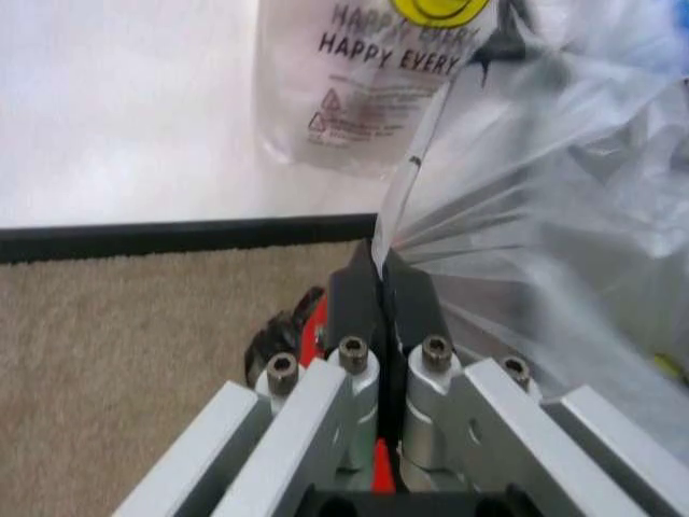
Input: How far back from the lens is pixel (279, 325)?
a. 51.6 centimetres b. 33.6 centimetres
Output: a
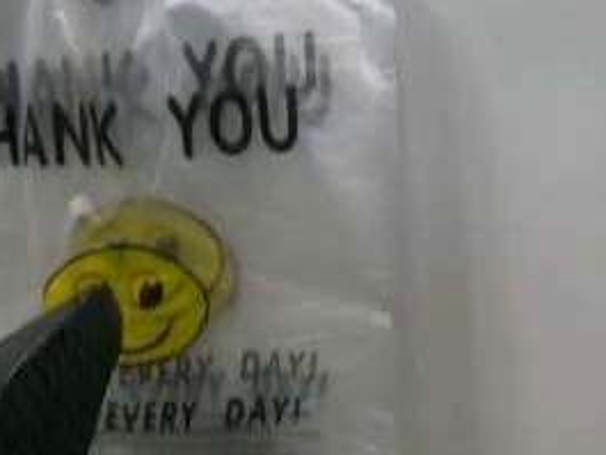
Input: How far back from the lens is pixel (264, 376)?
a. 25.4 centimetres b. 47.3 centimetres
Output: b
